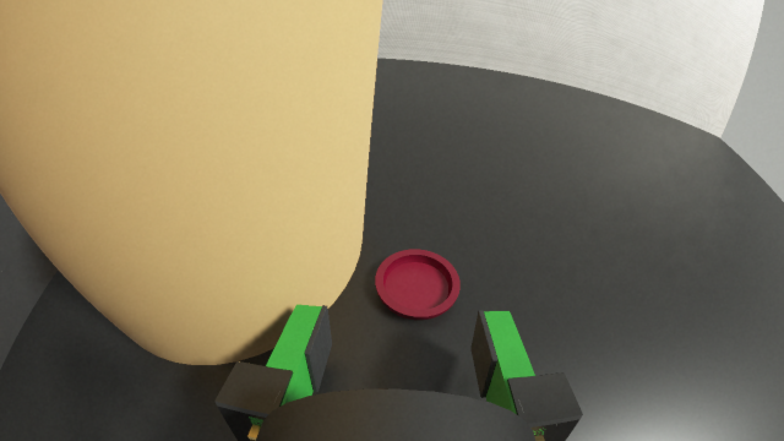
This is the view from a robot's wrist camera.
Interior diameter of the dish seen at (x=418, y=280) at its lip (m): 0.04 meters
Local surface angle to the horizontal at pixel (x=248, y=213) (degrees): 86°
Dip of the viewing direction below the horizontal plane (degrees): 42°
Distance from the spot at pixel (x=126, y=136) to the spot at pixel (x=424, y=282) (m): 0.17 meters
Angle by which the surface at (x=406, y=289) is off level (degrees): 0°
